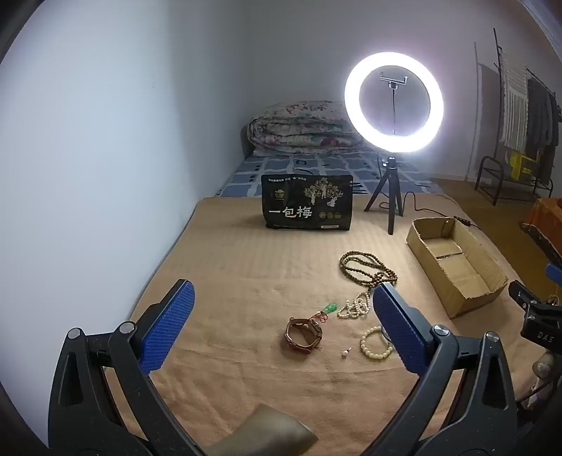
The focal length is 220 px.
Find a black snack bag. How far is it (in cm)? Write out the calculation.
Pixel: (306, 202)
Edges: (261, 201), (352, 202)
Size in pixels = √((352 − 261)² + (202 − 201)²) = 91 px
True size ≈ 23.6 cm
Distance = focal length × true size / size in pixels = 220 × 23.6 / 91 = 57.1 cm
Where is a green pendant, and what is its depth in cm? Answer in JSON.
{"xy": [330, 309], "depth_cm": 36.1}
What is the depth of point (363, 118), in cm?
45.9
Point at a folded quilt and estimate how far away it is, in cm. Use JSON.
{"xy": [302, 126], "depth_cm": 118.5}
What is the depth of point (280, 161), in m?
1.168
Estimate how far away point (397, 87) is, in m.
0.387
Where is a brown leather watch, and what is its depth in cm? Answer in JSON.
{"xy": [303, 335], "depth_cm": 32.2}
